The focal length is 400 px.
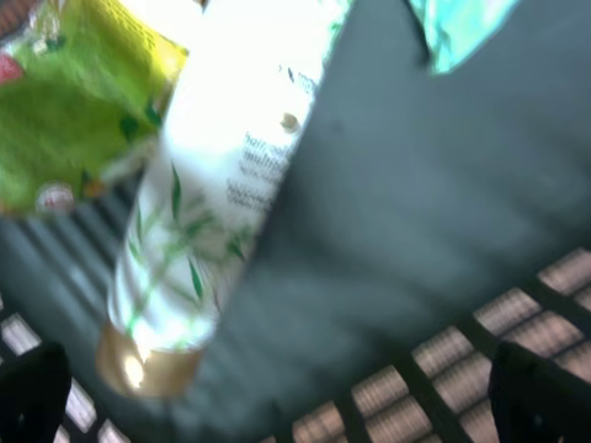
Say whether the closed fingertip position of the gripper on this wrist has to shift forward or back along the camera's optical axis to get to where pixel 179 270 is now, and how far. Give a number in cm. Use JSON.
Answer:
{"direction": "forward", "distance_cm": 6.0}

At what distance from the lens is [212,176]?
0.493ft

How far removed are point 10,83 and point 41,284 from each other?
0.331 feet

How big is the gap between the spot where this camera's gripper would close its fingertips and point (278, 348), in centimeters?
12.7

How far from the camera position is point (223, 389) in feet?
0.72

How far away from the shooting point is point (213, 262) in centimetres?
15.7

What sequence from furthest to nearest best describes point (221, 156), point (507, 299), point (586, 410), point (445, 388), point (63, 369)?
point (507, 299) > point (445, 388) > point (221, 156) > point (63, 369) > point (586, 410)

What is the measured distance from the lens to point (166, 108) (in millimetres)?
159

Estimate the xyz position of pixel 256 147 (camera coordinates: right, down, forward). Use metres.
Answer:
(-0.015, -0.028, 0.152)

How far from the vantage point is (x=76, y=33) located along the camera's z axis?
14.8 centimetres

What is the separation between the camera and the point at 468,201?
211mm

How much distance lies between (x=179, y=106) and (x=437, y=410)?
0.548 ft

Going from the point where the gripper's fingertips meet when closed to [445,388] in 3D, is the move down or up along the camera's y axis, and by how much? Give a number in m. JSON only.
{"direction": "down", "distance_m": 0.041}

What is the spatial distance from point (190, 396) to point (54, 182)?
0.449ft

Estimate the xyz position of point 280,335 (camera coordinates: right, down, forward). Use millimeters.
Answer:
(-9, 62, 216)

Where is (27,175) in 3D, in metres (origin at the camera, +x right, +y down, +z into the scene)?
(-0.100, -0.017, 0.143)

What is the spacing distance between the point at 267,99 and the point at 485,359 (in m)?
0.15

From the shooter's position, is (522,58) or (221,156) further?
(522,58)

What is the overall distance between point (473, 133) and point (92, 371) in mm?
233

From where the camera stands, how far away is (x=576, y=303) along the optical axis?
0.18 m

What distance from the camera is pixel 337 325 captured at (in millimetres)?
217

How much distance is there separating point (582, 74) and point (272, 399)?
0.759 ft

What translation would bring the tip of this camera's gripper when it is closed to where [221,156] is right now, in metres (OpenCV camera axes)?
(-0.022, -0.058, 0.054)

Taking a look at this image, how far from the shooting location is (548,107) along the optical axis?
0.20 meters

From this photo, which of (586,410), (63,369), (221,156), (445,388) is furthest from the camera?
(445,388)

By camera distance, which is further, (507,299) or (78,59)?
(507,299)
